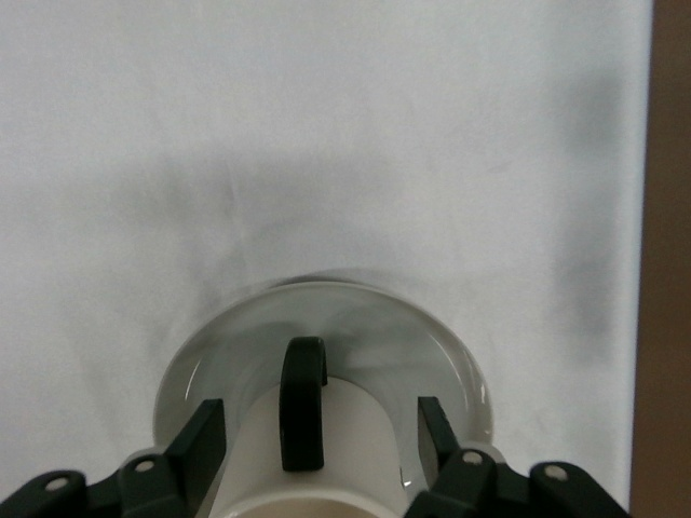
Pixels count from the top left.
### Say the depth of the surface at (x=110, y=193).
0.206 meters.

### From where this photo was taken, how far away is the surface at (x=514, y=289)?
0.223 meters.

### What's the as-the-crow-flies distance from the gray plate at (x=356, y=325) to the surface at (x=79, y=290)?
0.148 meters.

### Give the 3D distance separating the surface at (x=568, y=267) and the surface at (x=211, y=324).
0.190 meters.

